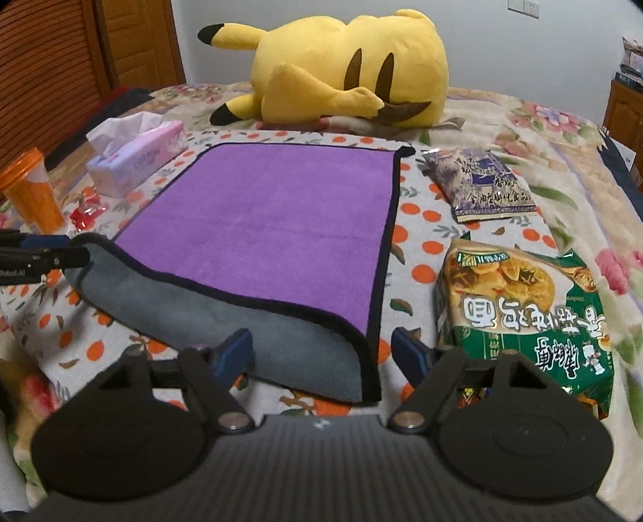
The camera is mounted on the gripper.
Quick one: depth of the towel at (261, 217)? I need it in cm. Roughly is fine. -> 29 cm.
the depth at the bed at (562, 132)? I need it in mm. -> 517 mm.
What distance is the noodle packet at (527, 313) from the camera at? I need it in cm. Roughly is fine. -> 15 cm.
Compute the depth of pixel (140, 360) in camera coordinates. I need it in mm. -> 76 mm.
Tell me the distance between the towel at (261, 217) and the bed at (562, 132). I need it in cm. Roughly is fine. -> 76 cm.
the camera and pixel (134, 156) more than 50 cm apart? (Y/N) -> N.
